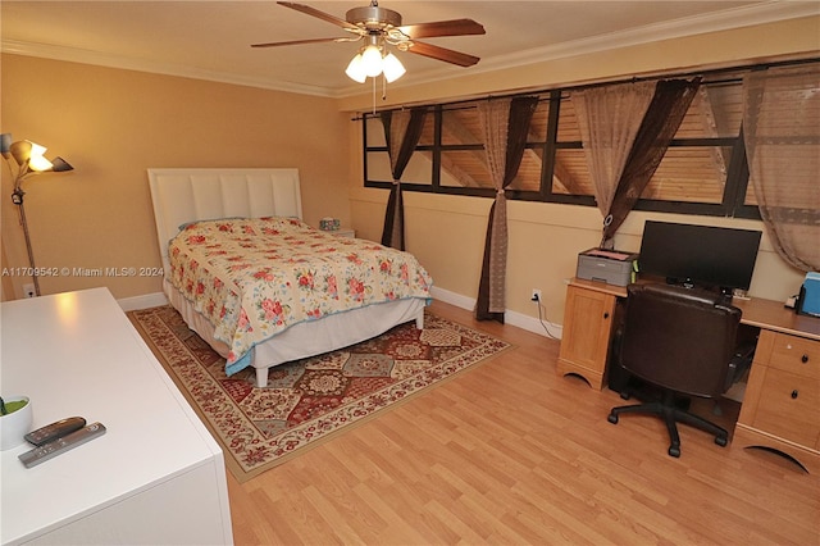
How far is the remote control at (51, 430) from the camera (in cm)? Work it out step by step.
Edge pixels: (27, 442), (84, 418)
Physical size parallel to the image plane ≈ 15.4 cm
Apparent size = sqrt((84 - 27)^2 + (442 - 418)^2) = 62 px
Focal length ≈ 410 px
Distance from the camera = focal length * physical size / apparent size = 410 * 15.4 / 62 = 101.8 cm
